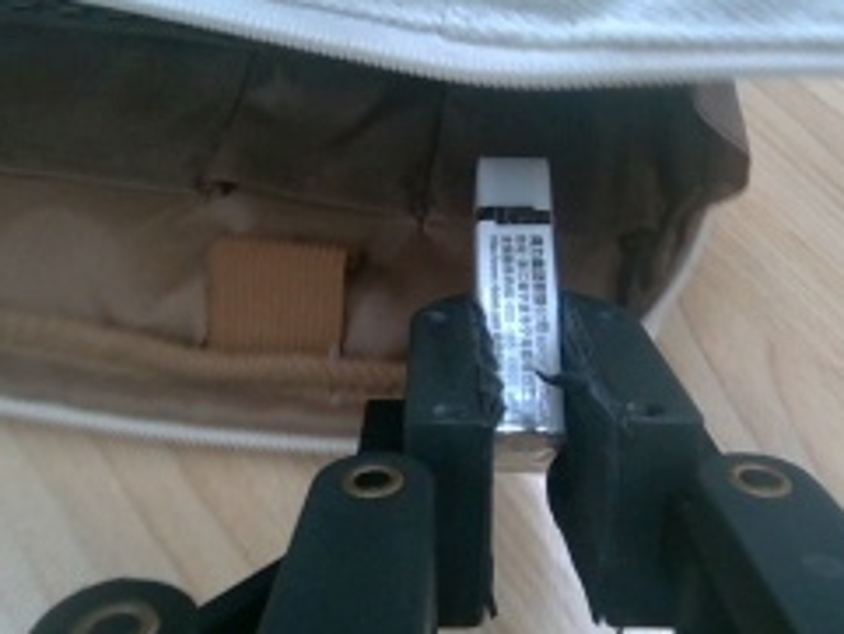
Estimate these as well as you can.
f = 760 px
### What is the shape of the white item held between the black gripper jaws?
A narrow rectangular block

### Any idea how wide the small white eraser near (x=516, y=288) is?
Maybe 10 millimeters.

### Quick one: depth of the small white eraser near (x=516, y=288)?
I'd estimate 97 millimeters.

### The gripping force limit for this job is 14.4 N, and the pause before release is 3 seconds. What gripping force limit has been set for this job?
14.4 N

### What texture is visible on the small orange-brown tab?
Fine parallel ribs

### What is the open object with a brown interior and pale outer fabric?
It is an open zippered pouch.

